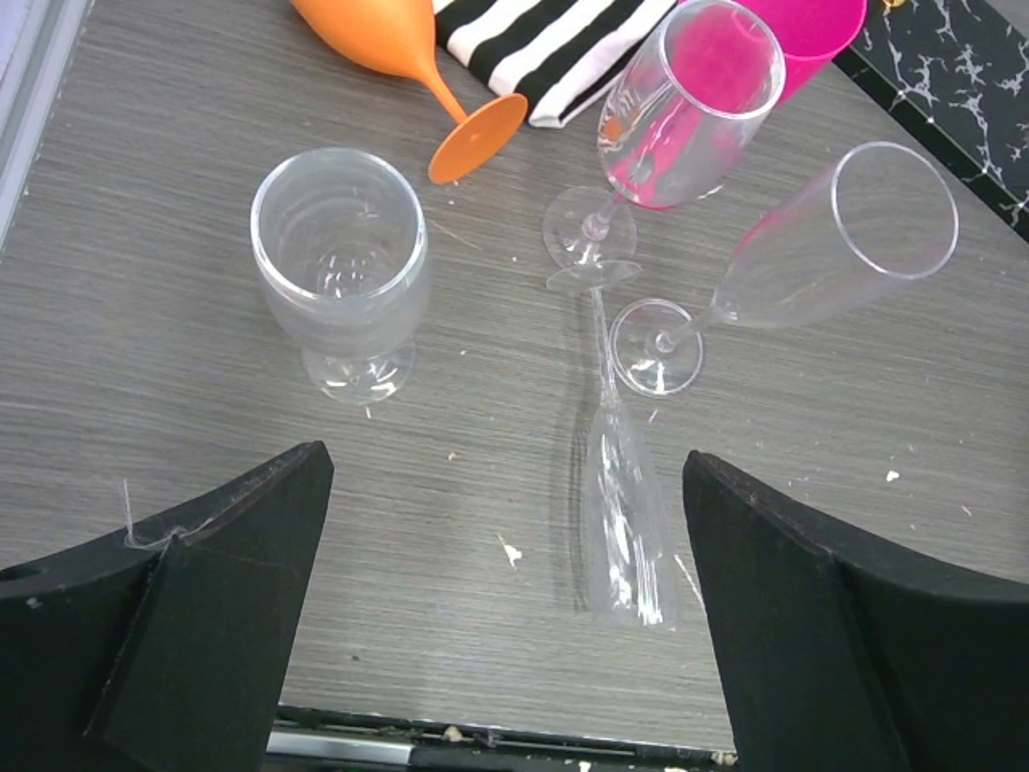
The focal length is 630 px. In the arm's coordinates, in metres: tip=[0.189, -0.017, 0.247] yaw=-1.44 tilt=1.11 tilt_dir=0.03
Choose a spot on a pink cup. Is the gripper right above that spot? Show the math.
Pink cup: pixel (812, 32)
Spot straight below the gripper: (435, 500)
Error right in the picture ≈ 0.175 m
Error up in the picture ≈ 0.232 m
Picture right, in the arm's axes = (cos(yaw), sin(yaw)) = (cos(-1.44), sin(-1.44)) = (0.130, -0.991)
Picture up, in the arm's axes = (-sin(yaw), cos(yaw)) = (0.991, 0.130)
Move = error right * picture right + error up * picture up = 0.175 * (0.130, -0.991) + 0.232 * (0.991, 0.130) = (0.253, -0.143) m
New position = tip + move = (0.189, -0.017) + (0.253, -0.143) = (0.442, -0.160) m
Distance to move = sqrt(0.253^2 + (-0.143)^2) = 0.291 m
Lined up (within 0.02 m)? 0.291 >= 0.02, so no
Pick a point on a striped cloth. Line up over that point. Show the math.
Striped cloth: pixel (558, 52)
Spot straight below the gripper: (435, 500)
Error right in the picture ≈ 0.074 m
Error up in the picture ≈ 0.307 m
Picture right, in the arm's axes = (cos(yaw), sin(yaw)) = (cos(-1.44), sin(-1.44)) = (0.130, -0.991)
Picture up, in the arm's axes = (-sin(yaw), cos(yaw)) = (0.991, 0.130)
Move = error right * picture right + error up * picture up = 0.074 * (0.130, -0.991) + 0.307 * (0.991, 0.130) = (0.314, -0.033) m
New position = tip + move = (0.189, -0.017) + (0.314, -0.033) = (0.503, -0.050) m
Distance to move = sqrt(0.314^2 + (-0.033)^2) = 0.316 m
Lined up before moving (within 0.02 m)? 0.316 >= 0.02, so no
